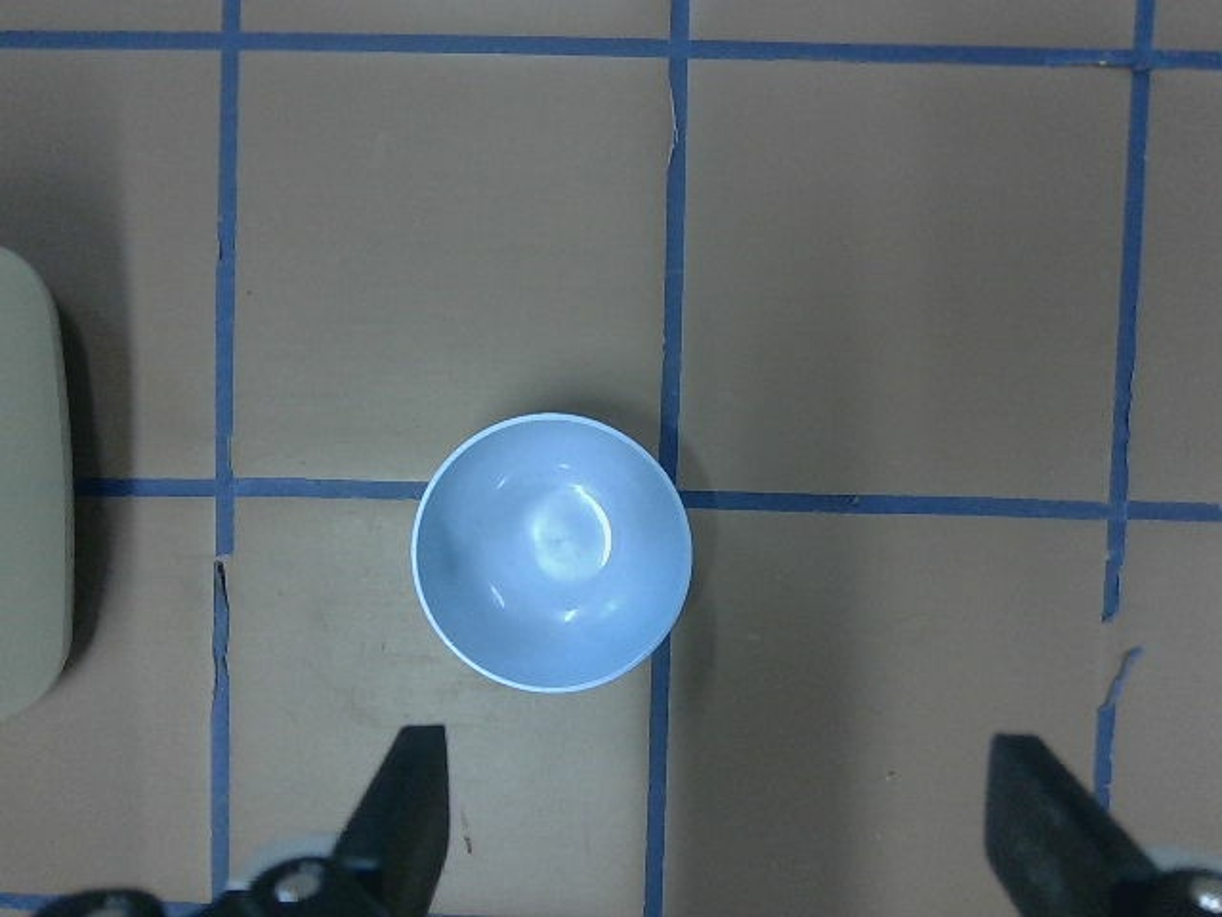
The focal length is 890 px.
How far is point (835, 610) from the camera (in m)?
0.483
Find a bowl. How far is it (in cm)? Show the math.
Pixel: (548, 535)
Endpoints: (413, 553), (690, 553)
Size in pixels = 690 - 413 = 277 px
True size ≈ 13.8 cm
Distance from the camera = focal length * true size / size in pixels = 890 * 13.8 / 277 = 44.3 cm
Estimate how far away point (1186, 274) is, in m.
0.468
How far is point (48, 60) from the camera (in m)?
0.483
